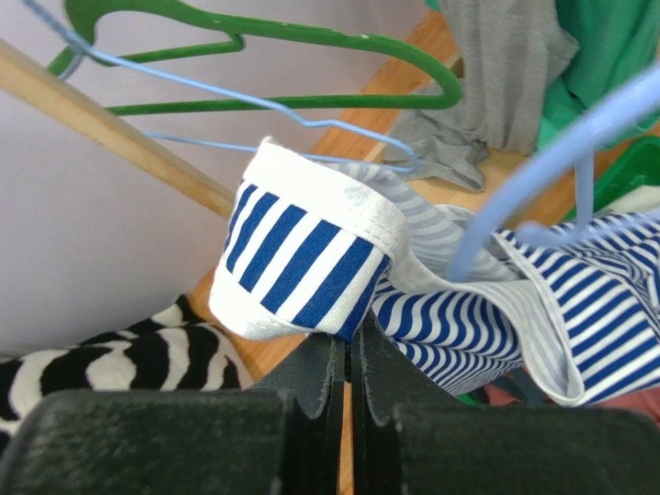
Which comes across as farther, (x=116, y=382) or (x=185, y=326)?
(x=185, y=326)

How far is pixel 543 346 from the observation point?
0.758 ft

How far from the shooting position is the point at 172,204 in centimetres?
72.1

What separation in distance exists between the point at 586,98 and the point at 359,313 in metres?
0.470

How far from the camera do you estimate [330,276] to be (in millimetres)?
110

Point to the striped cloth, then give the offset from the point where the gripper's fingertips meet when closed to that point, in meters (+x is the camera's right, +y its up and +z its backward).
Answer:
(298,258), offset (-0.015, 0.018, 0.036)

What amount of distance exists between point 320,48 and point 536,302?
0.606 meters

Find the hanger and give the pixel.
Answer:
[608, 108]

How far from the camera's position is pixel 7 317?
0.653 meters

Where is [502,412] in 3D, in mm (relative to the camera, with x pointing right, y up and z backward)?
(13, -12, -32)

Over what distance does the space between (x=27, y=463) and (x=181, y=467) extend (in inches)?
0.42

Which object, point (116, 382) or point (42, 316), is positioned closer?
point (116, 382)

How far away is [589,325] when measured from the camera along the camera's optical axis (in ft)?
0.807

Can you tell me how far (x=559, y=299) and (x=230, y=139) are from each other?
58.2 cm

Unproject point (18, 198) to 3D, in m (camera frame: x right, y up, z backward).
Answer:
(-0.392, 0.062, -0.578)

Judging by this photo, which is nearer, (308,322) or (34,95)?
(308,322)

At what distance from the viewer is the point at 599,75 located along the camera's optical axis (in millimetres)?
425

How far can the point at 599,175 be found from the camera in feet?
1.818

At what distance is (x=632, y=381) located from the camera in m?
0.228
